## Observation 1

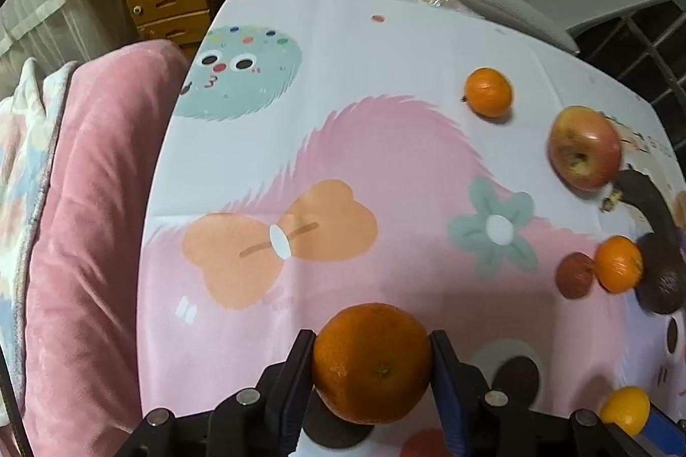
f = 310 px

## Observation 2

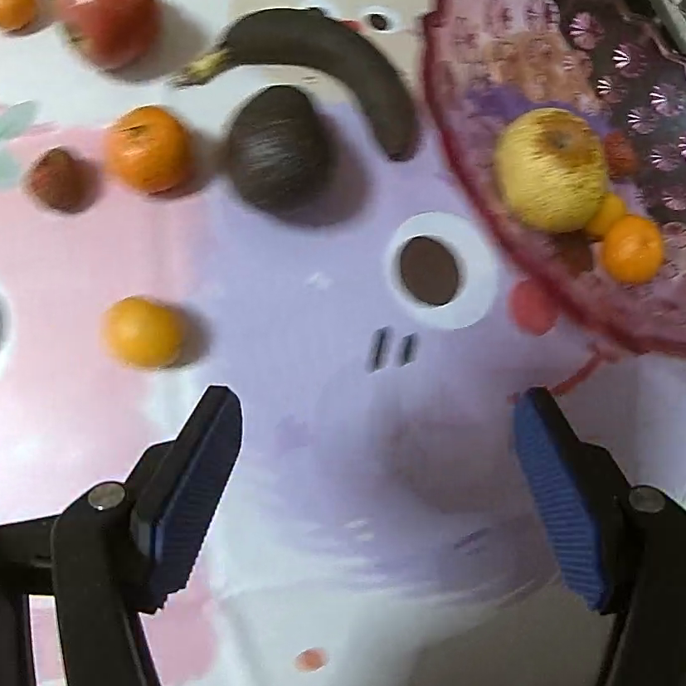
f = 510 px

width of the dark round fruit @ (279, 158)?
0.051 m.
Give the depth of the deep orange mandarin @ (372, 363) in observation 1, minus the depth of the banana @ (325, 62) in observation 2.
-0.195 m.
